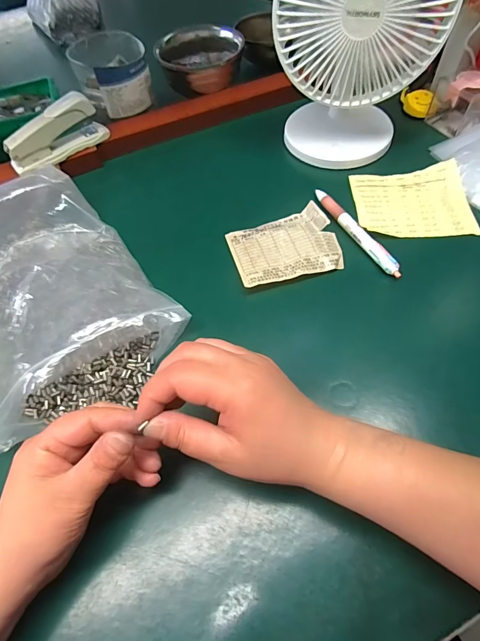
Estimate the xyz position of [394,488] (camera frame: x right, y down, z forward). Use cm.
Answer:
(8.9, 9.7, 21.3)

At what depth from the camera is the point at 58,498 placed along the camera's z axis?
0.21 m

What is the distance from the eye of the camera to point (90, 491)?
0.21 metres

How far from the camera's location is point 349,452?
220mm

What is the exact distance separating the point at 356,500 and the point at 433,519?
1.65 inches

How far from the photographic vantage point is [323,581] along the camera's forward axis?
238mm

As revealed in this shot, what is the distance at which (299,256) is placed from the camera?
14.76 inches

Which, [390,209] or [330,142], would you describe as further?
[330,142]

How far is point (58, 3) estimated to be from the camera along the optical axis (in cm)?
68.3

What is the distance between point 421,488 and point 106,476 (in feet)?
0.59

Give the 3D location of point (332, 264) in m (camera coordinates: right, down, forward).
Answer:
(0.094, -0.056, 0.372)

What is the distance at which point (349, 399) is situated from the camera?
0.30m

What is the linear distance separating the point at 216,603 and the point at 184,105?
0.57 metres

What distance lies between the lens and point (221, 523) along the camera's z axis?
262mm

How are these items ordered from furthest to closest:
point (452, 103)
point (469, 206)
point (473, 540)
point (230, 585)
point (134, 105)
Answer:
point (134, 105)
point (452, 103)
point (469, 206)
point (230, 585)
point (473, 540)

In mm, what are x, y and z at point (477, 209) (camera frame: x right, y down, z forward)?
(266, -124, 412)

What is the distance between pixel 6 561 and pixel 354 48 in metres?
0.51

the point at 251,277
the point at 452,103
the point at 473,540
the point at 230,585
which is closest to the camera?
the point at 473,540

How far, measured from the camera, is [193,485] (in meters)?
0.28

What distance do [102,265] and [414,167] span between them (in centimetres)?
38.5

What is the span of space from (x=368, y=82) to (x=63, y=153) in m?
0.37

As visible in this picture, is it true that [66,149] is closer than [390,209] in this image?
No

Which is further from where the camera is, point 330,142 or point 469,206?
point 330,142
